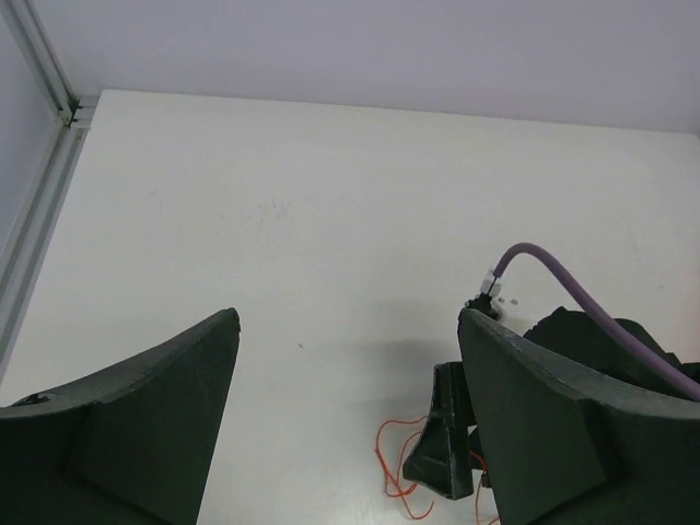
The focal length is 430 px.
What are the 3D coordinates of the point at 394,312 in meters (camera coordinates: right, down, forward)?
(0.050, 0.052, 0.521)

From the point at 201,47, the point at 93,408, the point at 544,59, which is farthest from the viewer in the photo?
the point at 544,59

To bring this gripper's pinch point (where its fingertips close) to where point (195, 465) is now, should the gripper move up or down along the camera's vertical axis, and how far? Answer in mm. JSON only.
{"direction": "down", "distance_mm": 33}

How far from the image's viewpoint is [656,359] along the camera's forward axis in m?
0.221

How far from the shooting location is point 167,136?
0.618 meters

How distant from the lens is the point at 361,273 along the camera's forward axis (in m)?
0.542

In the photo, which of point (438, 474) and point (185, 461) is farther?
point (438, 474)

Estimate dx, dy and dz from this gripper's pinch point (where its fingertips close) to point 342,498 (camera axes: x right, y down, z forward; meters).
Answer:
(-0.008, 0.200, 0.255)

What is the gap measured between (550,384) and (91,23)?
72.4cm

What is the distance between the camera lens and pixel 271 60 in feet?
2.119

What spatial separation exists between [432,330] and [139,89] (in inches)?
22.67

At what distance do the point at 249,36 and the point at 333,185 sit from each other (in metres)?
0.245

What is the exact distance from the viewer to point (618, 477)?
61mm

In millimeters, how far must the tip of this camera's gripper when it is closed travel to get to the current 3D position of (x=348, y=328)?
353

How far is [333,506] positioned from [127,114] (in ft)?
1.956

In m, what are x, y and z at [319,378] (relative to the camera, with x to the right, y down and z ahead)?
(-0.036, 0.118, 0.462)

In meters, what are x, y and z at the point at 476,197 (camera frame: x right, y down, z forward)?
(0.187, -0.109, 0.650)

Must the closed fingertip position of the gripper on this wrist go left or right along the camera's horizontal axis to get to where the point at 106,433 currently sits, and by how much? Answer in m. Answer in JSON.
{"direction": "left", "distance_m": 0.039}

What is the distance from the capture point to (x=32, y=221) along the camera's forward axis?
1.776 ft

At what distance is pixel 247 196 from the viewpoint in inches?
22.85

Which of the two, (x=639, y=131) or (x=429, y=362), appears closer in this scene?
(x=429, y=362)

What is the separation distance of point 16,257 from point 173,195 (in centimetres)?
19.4

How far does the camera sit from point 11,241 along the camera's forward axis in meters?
0.522

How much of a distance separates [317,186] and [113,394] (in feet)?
1.807

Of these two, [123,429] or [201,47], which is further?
[201,47]

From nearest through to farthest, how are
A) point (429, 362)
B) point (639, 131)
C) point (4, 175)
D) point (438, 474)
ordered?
point (438, 474) → point (429, 362) → point (4, 175) → point (639, 131)

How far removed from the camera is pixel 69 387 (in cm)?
8.3
